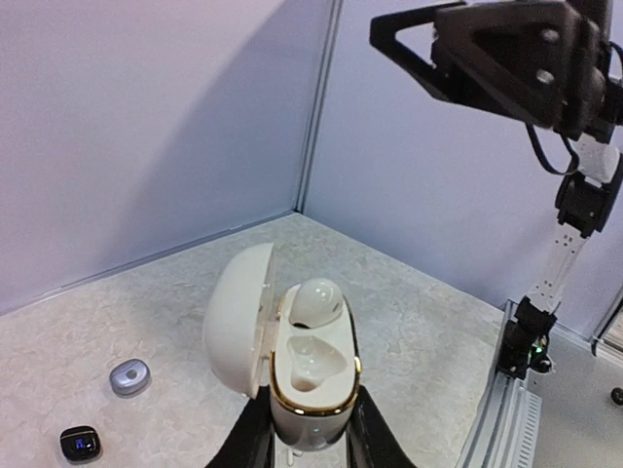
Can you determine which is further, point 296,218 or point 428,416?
point 296,218

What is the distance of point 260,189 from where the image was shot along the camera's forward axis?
37.77 inches

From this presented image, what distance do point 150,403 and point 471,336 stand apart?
630 mm

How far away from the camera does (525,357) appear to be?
22.27 inches

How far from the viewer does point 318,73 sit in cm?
95.2

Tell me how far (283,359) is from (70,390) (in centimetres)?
47.9

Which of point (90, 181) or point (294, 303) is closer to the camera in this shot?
point (294, 303)

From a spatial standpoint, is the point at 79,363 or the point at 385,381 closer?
the point at 79,363

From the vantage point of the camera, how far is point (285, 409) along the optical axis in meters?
0.069

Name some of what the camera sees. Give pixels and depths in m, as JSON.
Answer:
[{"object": "open charging case", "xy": [307, 366], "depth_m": 0.079}, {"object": "white earbud", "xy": [316, 297], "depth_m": 0.091}]

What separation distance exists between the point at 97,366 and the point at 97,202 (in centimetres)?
32.0

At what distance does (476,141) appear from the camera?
754 millimetres

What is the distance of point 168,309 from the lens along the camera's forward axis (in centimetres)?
56.5

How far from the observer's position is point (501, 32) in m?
0.112

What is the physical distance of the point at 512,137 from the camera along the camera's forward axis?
2.276ft

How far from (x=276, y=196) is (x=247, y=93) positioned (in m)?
0.359

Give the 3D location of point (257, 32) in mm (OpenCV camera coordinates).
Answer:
(-125, -480, 707)

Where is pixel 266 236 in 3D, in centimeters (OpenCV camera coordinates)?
(-11.6, 1.9, 89.8)
